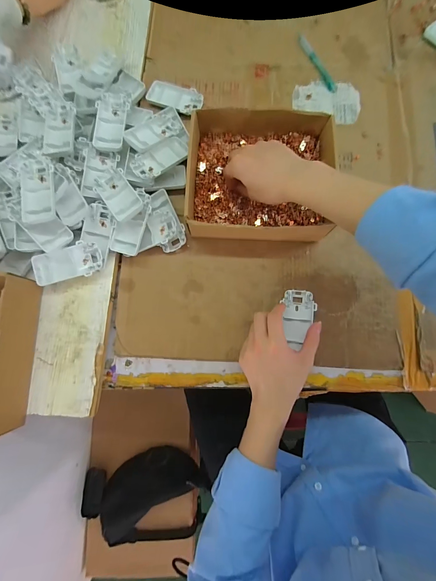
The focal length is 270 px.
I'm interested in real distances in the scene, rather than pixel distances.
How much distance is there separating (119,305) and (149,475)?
0.54 meters

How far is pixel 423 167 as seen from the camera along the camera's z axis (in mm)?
430

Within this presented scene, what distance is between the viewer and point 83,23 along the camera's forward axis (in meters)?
0.49

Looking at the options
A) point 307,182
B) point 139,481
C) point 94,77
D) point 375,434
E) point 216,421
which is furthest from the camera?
point 139,481

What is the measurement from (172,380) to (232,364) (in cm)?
9.4

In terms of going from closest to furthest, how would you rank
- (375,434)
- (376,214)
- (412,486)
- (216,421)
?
(376,214)
(412,486)
(375,434)
(216,421)

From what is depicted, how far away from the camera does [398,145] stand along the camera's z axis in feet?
1.44

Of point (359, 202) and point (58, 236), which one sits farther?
point (58, 236)

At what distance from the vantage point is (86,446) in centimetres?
70.5

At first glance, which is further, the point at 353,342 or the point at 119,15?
the point at 119,15

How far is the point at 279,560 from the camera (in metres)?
0.39

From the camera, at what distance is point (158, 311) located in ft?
1.35

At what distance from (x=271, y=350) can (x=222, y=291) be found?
123 millimetres

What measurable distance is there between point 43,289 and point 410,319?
557mm

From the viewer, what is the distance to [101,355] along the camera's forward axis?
0.39m

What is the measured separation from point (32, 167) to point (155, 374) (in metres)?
0.35

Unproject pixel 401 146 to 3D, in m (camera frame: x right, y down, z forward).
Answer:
(0.303, -0.238, 0.438)

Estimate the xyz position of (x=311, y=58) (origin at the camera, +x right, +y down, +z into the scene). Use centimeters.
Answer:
(16.6, -41.2, 47.0)

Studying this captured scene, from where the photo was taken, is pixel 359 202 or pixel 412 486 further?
pixel 412 486

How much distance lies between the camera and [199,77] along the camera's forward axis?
0.48 m

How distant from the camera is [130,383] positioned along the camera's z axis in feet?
1.31

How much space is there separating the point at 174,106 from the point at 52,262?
333 mm

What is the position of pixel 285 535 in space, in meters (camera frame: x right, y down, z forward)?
(0.101, 0.369, 0.400)
